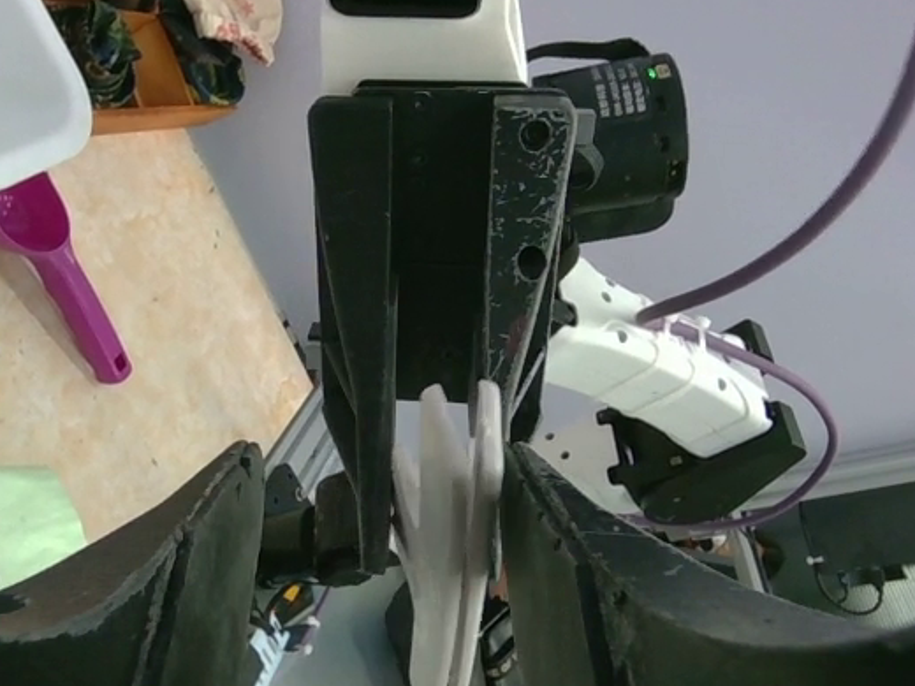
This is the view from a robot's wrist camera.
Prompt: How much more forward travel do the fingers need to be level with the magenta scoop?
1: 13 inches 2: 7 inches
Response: 1

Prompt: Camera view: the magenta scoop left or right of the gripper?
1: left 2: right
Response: 1

